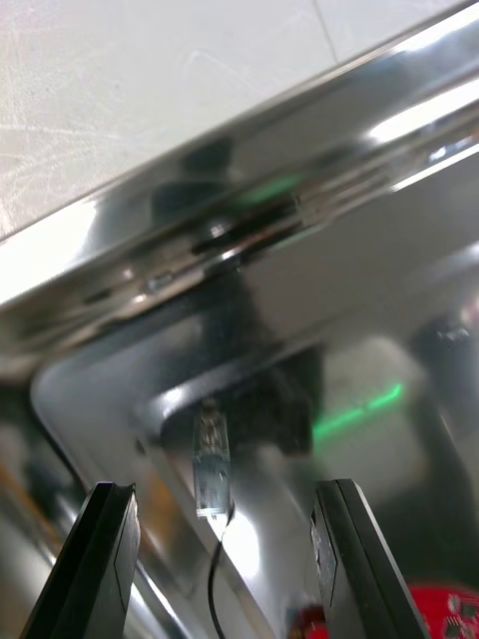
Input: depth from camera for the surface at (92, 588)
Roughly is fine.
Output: 7 cm
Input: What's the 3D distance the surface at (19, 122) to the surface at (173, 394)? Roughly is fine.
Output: 8 cm
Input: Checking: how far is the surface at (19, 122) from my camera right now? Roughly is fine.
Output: 10 cm
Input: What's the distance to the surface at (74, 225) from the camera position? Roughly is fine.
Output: 7 cm
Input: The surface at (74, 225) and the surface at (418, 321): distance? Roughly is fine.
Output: 10 cm
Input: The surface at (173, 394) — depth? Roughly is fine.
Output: 11 cm
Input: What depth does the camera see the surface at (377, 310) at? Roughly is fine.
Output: 11 cm
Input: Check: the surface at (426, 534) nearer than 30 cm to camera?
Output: yes
